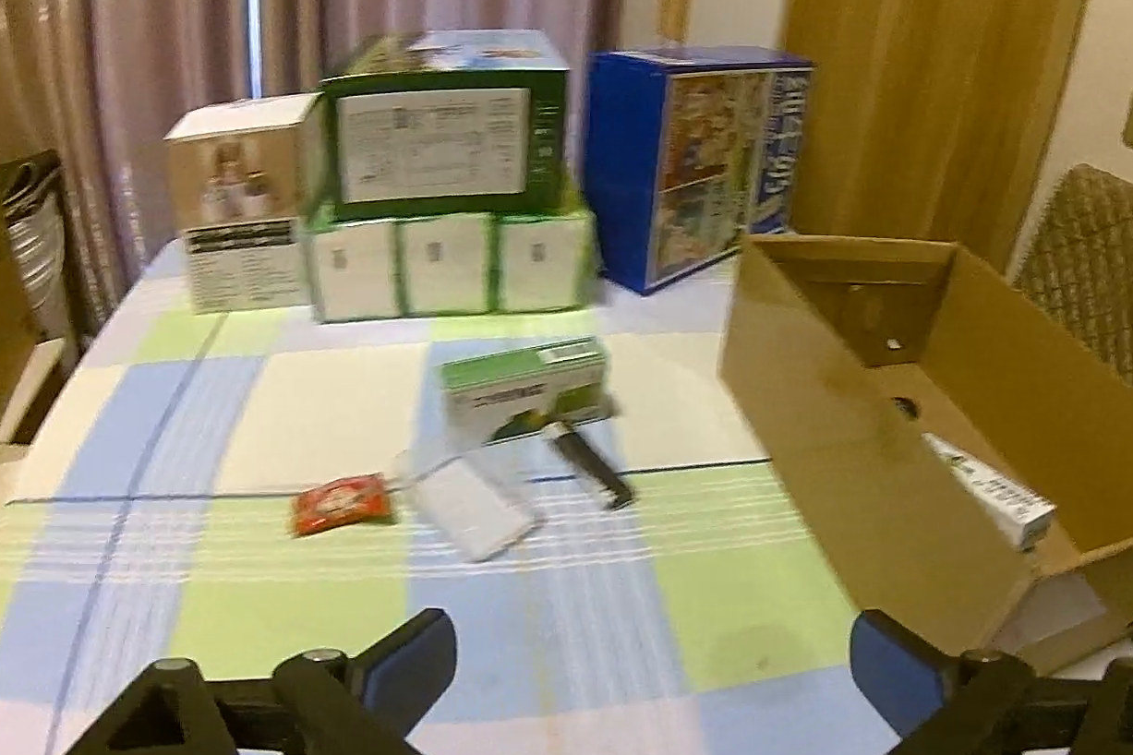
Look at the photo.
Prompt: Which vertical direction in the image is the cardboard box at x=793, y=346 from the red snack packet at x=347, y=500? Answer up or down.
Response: up

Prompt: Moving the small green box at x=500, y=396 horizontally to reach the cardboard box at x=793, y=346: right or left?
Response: right

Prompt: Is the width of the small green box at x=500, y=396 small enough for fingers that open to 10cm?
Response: Yes.

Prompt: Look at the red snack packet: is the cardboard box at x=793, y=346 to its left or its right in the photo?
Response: right

